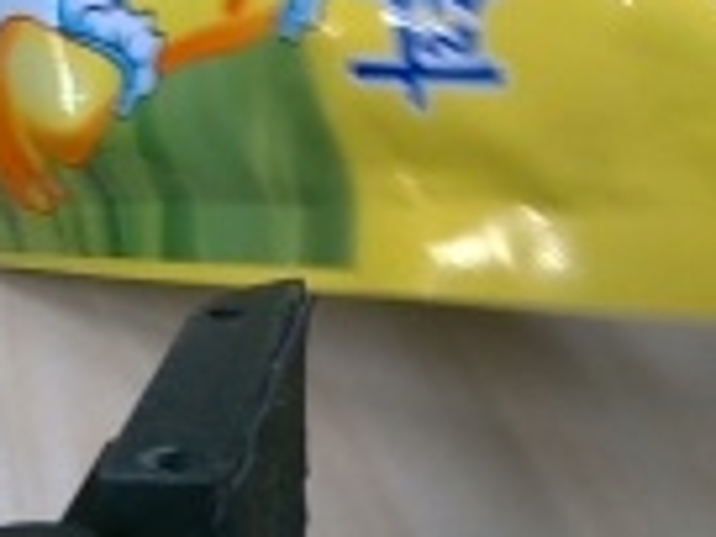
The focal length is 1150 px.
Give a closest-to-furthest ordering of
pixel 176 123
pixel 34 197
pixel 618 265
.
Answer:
pixel 618 265 → pixel 176 123 → pixel 34 197

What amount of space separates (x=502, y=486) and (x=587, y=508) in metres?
0.013

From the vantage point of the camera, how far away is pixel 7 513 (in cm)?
17.6

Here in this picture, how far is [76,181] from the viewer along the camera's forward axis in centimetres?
17.5

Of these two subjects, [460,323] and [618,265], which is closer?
[618,265]

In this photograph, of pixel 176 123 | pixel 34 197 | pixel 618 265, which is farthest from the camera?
pixel 34 197

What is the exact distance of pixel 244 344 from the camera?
0.092m

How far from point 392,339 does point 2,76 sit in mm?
73

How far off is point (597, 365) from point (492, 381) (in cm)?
1.7

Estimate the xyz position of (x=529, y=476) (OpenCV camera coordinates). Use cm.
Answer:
(2.6, 3.1, 17.0)

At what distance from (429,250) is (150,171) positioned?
4.6cm

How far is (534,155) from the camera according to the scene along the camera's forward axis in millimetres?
135

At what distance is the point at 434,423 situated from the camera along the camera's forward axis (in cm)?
17.7

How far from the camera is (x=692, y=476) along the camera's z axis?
16.7 centimetres

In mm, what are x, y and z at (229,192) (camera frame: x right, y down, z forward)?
(-18, -10, 160)

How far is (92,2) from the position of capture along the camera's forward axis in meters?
0.168

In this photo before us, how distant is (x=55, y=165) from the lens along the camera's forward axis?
0.176 meters

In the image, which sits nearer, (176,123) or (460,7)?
(460,7)

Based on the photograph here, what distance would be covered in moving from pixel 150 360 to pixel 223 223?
0.038m

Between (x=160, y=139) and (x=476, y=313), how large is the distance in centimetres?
5.9

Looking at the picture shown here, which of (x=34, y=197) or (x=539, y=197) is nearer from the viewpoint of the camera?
(x=539, y=197)

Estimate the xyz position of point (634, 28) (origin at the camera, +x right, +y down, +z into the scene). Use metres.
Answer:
(0.031, -0.026, 0.126)

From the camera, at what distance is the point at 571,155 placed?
133 millimetres
